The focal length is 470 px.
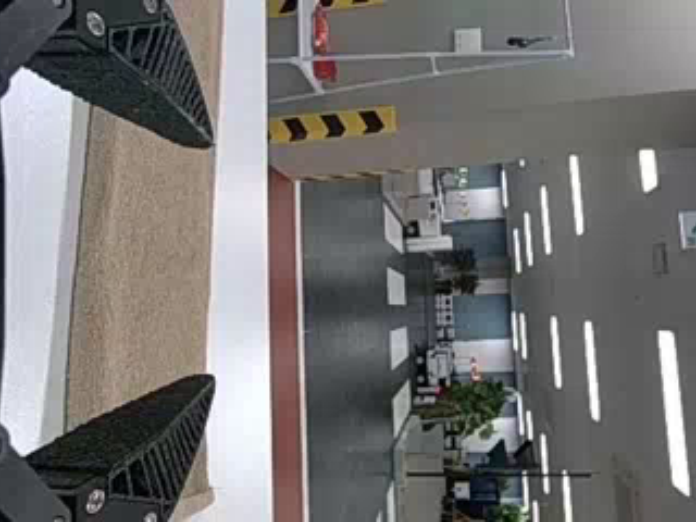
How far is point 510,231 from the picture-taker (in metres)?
9.93

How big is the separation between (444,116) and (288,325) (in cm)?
153.5

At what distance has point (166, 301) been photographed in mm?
430

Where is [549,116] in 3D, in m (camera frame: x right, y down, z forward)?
(0.947, -0.682, 2.127)

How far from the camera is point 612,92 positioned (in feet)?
6.39

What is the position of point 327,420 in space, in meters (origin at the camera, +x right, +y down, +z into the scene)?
(-0.146, 1.194, 3.563)

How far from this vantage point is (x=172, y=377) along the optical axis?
0.43 m

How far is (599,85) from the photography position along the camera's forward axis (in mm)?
1966

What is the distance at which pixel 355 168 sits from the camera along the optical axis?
112.77 inches

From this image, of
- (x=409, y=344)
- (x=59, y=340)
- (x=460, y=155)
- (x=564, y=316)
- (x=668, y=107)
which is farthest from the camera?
(x=409, y=344)

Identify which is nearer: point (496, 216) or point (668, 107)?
point (668, 107)

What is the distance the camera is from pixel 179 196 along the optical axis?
454 mm

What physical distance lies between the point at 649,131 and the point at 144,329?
8.807 feet

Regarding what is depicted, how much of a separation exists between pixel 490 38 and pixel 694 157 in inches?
75.77

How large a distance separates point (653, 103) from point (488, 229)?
8.27 m

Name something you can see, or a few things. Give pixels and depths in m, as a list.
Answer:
- towel (148, 251): 0.409 m

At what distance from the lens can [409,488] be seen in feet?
21.60

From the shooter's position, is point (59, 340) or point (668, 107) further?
point (668, 107)
